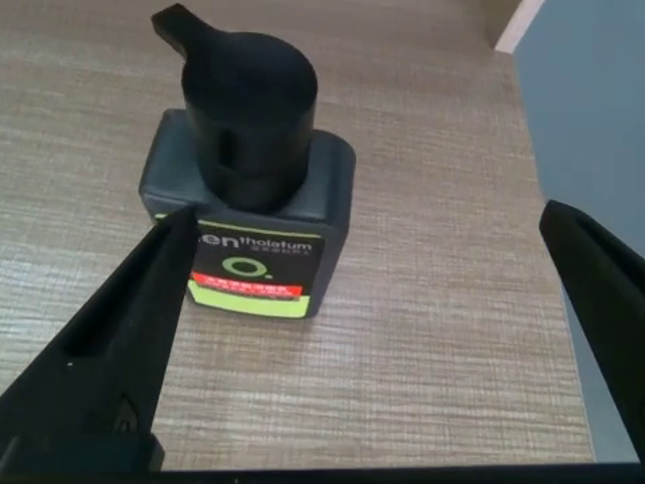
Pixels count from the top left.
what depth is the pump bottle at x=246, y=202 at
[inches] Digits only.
4.7

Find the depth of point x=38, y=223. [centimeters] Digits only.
21.9

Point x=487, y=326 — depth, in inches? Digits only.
8.9

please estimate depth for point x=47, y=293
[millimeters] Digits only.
205

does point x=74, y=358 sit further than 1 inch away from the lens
yes

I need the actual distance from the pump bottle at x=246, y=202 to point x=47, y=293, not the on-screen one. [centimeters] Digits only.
14.2

